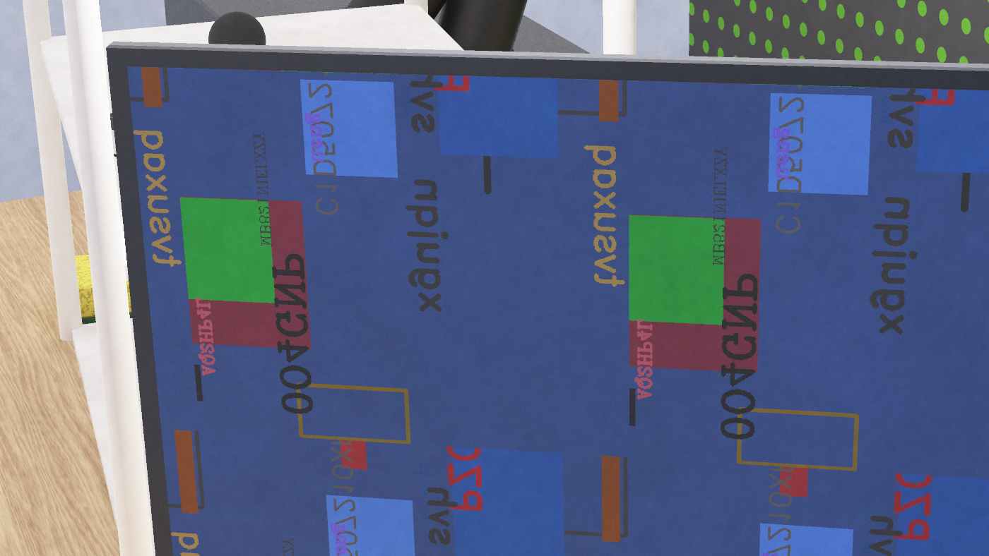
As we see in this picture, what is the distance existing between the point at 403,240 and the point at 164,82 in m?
0.123

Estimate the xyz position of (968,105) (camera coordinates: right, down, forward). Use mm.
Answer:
(191, -69, 843)

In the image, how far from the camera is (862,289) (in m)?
0.881

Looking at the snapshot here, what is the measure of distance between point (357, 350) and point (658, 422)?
13.8 centimetres

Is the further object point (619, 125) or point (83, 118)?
point (83, 118)

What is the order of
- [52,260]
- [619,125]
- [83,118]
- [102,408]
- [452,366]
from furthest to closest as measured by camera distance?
[52,260], [102,408], [83,118], [452,366], [619,125]

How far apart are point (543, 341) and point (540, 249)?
43 mm

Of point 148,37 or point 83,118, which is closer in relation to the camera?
point 83,118

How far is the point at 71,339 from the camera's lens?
1636 mm

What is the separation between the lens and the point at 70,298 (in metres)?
1.624

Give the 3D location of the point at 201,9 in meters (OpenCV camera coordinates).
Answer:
(-0.411, -0.377, 2.945)

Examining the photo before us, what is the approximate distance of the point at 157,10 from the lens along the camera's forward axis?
4422mm

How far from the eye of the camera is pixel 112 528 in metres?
1.350

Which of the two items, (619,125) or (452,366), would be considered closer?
(619,125)

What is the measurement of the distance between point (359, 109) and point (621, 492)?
0.208 m

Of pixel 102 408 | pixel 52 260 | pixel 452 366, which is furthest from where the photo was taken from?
pixel 52 260

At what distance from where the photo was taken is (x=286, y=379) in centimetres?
94.7

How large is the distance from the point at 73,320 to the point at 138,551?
493mm

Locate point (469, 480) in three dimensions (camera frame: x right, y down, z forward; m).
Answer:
(-0.011, 0.092, 0.949)

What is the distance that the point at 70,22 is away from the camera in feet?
3.471

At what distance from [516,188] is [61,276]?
80.2 cm

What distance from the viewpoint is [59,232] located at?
160.3 cm

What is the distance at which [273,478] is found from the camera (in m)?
0.968
